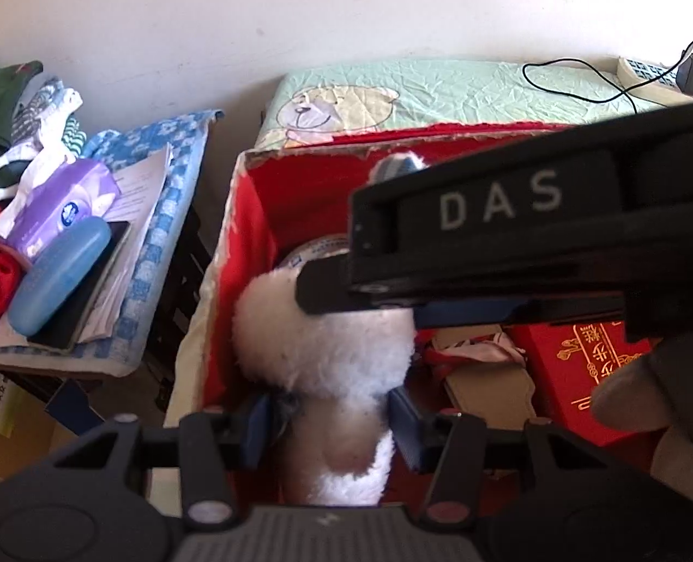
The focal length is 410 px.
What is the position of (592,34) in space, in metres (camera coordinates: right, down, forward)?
(0.390, -0.391, 0.464)

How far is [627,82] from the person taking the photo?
18.08 inches

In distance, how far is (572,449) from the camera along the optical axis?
7.6 centimetres

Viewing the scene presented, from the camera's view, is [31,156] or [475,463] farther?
[31,156]

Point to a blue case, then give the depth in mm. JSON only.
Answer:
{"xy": [56, 276], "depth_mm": 323}

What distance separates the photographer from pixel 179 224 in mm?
416

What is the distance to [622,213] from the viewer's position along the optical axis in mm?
41

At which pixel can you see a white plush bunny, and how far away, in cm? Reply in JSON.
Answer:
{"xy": [324, 347], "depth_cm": 12.8}

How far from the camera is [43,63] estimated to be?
50.1 centimetres

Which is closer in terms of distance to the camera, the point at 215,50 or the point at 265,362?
the point at 265,362

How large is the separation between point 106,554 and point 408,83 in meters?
0.561

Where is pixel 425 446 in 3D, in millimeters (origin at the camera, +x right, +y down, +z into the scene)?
(20, 41, 94)

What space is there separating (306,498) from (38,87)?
25.03 inches

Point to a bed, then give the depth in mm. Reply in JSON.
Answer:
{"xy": [428, 91], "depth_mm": 478}

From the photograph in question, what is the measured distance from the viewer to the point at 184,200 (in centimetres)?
43.2

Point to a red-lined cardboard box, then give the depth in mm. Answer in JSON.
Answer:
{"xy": [252, 238], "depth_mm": 202}

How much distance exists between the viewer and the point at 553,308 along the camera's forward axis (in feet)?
0.417

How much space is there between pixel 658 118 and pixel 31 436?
1305 mm

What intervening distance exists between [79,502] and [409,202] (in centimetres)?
7.8

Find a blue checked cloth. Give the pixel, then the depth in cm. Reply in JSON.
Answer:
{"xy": [176, 195], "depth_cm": 42.9}

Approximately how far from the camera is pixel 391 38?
525 millimetres

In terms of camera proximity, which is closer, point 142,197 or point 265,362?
point 265,362

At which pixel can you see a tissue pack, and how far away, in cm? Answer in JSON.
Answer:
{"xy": [61, 206], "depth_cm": 36.7}
